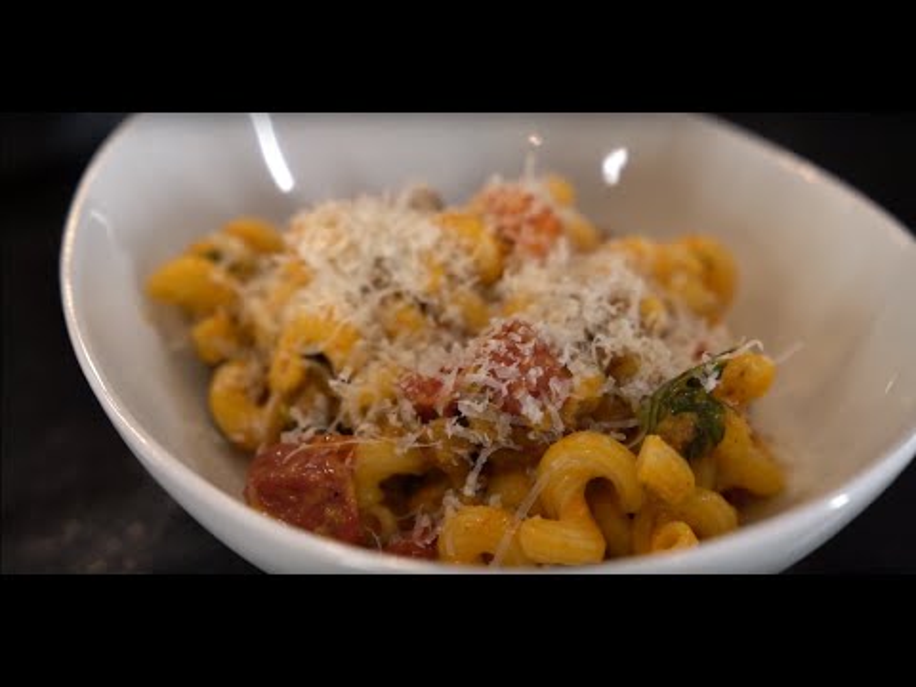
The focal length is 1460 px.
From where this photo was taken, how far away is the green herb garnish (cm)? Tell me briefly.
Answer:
Depth: 32.2 cm.
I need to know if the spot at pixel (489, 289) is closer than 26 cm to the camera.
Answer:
no
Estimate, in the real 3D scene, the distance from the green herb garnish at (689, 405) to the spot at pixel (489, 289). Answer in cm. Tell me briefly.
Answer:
About 7.7 cm, straight-line.
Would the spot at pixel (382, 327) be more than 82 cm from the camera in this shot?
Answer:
no
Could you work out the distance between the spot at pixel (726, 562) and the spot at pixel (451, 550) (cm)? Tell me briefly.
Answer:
Roughly 5.9 cm.
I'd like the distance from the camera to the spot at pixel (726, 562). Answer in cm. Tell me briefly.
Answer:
It's 28.5 cm away.
